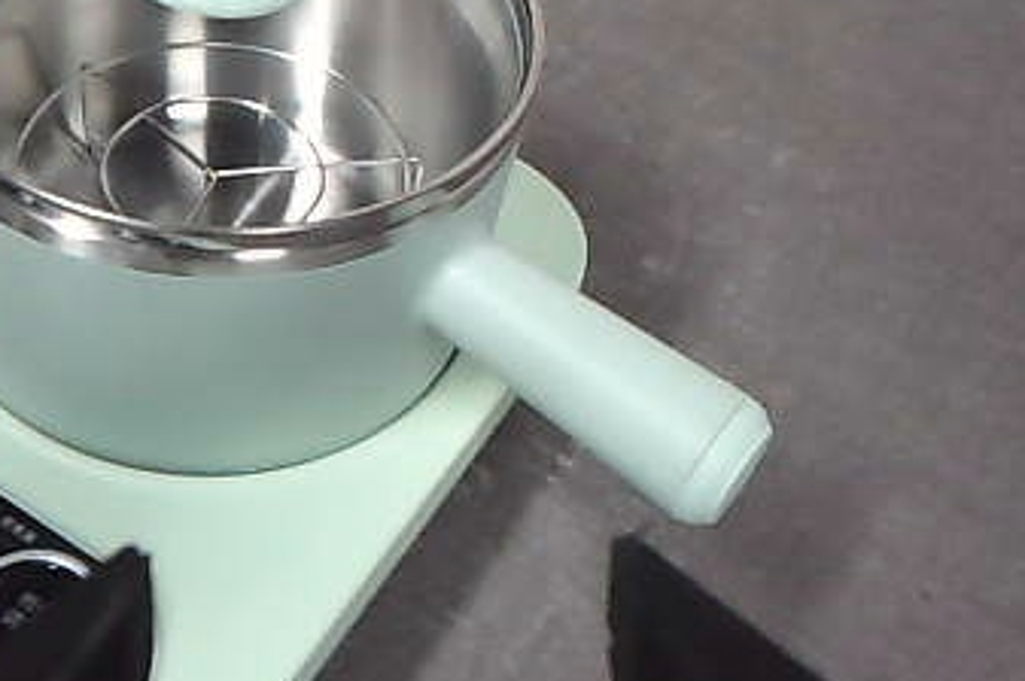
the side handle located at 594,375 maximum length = 0.082 meters
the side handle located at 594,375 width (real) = 0.029 meters
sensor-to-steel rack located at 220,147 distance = 0.375 meters
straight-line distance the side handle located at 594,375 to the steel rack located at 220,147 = 0.127 meters
